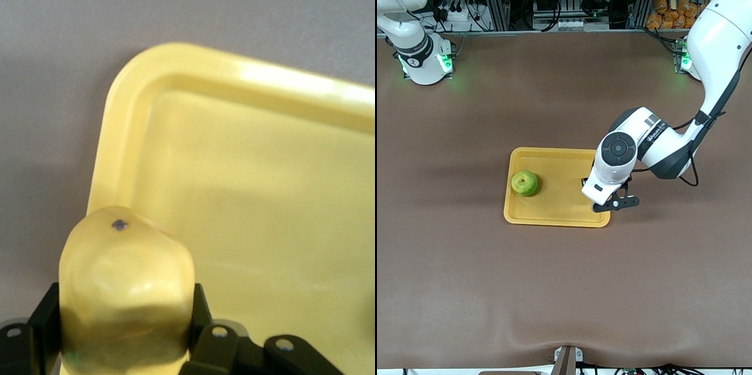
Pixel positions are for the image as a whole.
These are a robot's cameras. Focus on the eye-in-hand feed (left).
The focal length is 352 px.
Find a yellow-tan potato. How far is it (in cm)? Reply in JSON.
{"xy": [125, 280], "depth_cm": 11.5}
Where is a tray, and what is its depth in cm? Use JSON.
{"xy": [282, 190], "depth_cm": 22.0}
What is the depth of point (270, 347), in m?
0.109
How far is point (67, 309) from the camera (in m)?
0.127
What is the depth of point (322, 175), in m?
0.216
